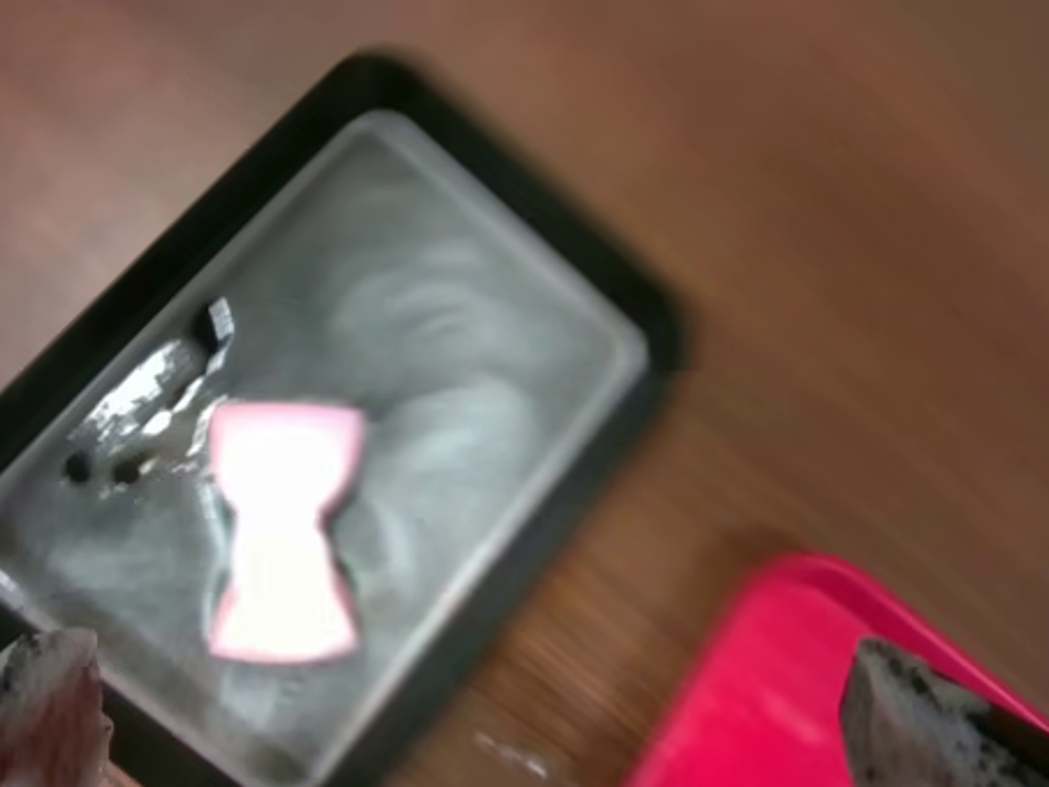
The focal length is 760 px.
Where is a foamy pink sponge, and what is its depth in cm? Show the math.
Position in the image: (285, 443)
Endpoints: (287, 403), (287, 663)
Size in pixels = 663 - 403 = 260 px
True size ≈ 9.4 cm
Depth = focal length × true size / size in pixels = 760 × 9.4 / 260 = 27.5 cm
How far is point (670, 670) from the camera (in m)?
0.334
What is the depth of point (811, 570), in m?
0.345
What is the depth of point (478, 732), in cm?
31.1
